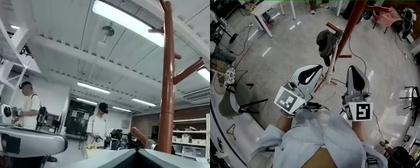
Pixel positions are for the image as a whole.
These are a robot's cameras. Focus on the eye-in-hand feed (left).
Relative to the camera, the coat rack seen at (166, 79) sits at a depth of 0.25 metres.
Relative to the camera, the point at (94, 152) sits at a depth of 1.65 metres.
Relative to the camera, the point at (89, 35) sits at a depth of 2.44 metres.
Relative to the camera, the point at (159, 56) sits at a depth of 2.34 metres.
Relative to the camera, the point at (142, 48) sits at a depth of 2.28 metres.
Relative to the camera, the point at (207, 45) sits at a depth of 1.49 metres.
